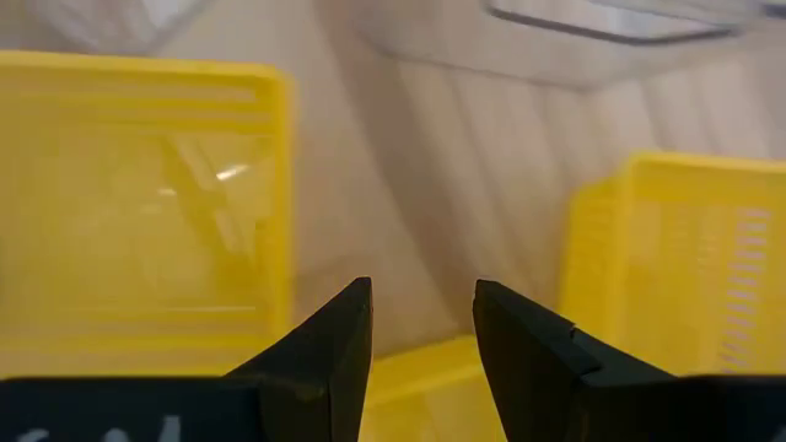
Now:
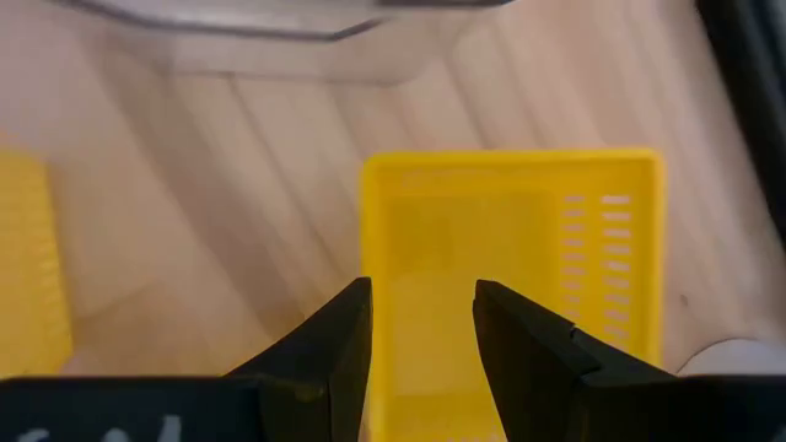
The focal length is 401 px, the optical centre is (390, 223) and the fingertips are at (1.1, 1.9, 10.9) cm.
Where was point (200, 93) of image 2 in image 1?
[421, 83]
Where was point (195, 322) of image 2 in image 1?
[387, 293]
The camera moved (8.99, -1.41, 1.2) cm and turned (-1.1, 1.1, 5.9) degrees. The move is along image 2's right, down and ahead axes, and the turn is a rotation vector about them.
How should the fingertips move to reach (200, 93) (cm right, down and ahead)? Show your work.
Same point in image 1: (421, 83)
Lens distortion: small
Without the rotation = (421, 83) rotated by (1.1, -1.1, -5.9) degrees = (398, 72)
Shift in x = 398 − 200 = 198 px
Pixels from centre = 398 − 390 = 8 px
Depth = (focal length × move right − pixels from centre × move ahead) ÷ shift = (401 × 8.99 − 8 × 1.2) ÷ 198 = (3604.99 − 9.6) ÷ 198 = 3595.39 ÷ 198 = 18.2 cm
Right of the camera = (x − centre x) × depth ÷ focal length = (200 − 390) × 18.2 ÷ 401 = -8.6 cm
Down from the camera = (y − centre y) × depth ÷ focal length = (93 − 223) × 18.2 ÷ 401 = -5.9 cm
Offset = (right, down, depth) − fingertips = (-8.6, -5.9, 18.2) − (1.1, 1.9, 10.9) = (-9.7, -7.8, 7.3) cm
Between the fingers? no
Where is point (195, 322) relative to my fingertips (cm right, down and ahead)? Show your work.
Same point in image 1: (387, 293)
Lens distortion: small
Without the rotation = (387, 293) rotated by (1.1, -1.1, -5.9) degrees = (386, 285)
Shift in x = 386 − 195 = 191 px
Pixels from centre = 386 − 390 = -4 px
Depth = (focal length × move right − pixels from centre × move ahead) ÷ shift = (401 × 8.99 − (-4) × 1.2) ÷ 191 = (3604.99 − (-4.8)) ÷ 191 = 3609.79 ÷ 191 = 18.9 cm
Right of the camera = (x − centre x) × depth ÷ focal length = (195 − 390) × 18.9 ÷ 401 = -9.2 cm
Down from the camera = (y − centre y) × depth ÷ focal length = (322 − 223) × 18.9 ÷ 401 = 4.7 cm
Offset = (right, down, depth) − fingertips = (-9.2, 4.7, 18.9) − (1.1, 1.9, 10.9) = (-10.3, 2.8, 8.0) cm
Between the fingers? no
